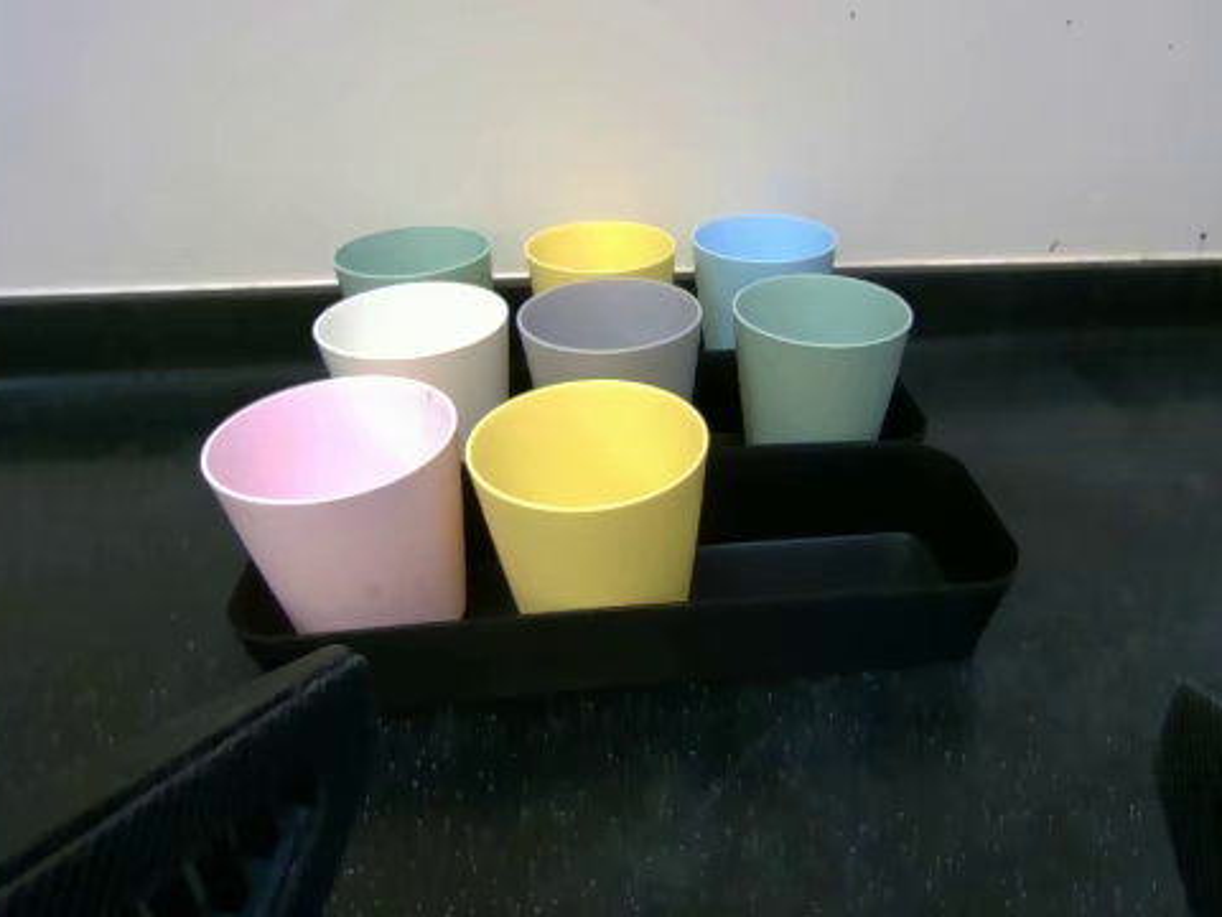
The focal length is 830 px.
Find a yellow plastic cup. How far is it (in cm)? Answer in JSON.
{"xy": [574, 551], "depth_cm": 25.2}
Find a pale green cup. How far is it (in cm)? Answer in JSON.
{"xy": [810, 408], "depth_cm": 35.9}
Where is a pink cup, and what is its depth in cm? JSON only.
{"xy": [329, 462], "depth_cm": 29.4}
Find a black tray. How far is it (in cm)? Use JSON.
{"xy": [856, 556], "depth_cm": 35.4}
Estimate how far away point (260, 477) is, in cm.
27.2
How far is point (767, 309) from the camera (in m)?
0.394
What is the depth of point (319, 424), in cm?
28.9
